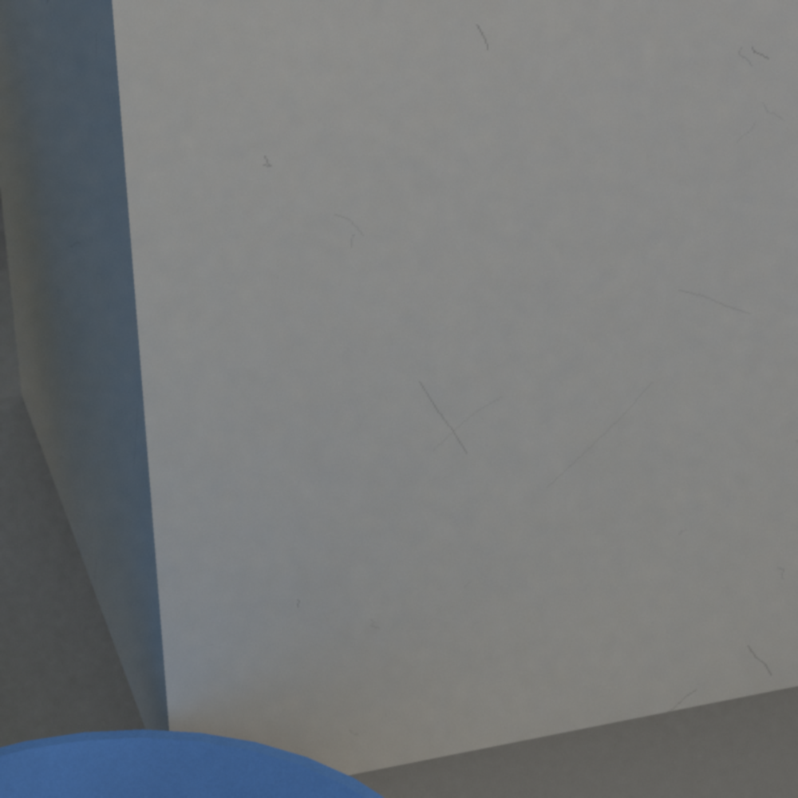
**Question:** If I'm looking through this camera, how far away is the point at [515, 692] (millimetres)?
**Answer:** 598 millimetres

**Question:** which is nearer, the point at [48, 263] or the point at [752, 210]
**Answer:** The point at [752, 210]

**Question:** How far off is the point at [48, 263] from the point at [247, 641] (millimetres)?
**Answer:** 127 millimetres

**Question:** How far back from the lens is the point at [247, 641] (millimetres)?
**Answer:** 571 millimetres

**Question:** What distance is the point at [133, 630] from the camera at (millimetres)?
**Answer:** 605 millimetres

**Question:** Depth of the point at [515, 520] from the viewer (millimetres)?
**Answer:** 576 millimetres

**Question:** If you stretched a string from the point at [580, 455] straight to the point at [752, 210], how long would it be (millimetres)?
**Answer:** 64 millimetres

